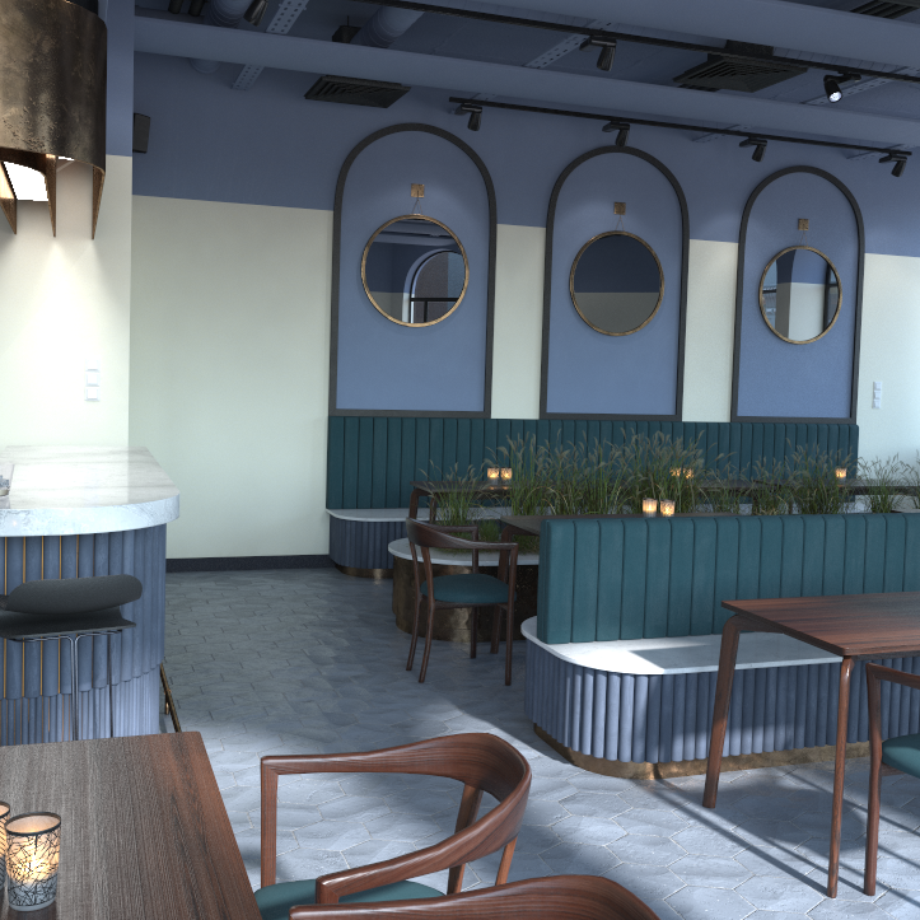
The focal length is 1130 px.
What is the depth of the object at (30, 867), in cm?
166.2
